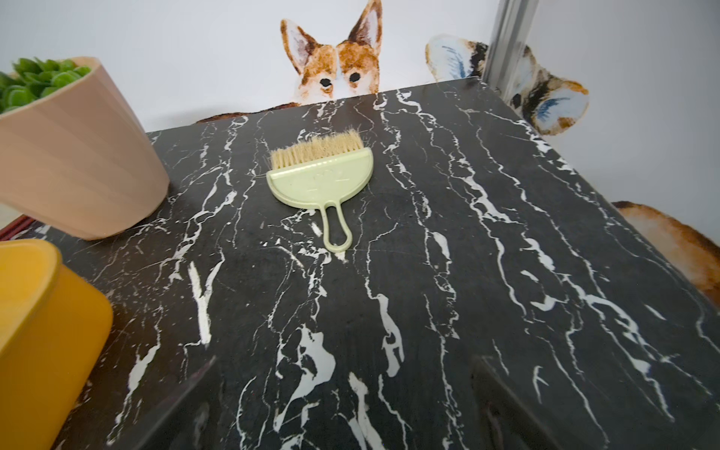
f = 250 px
**How far above or below the gripper's pointing line does the peach plant pot located at (83, 175) sit in the in-hand camera? (Unit: cm) Just the number. Use signs: + is down.**
-3.0

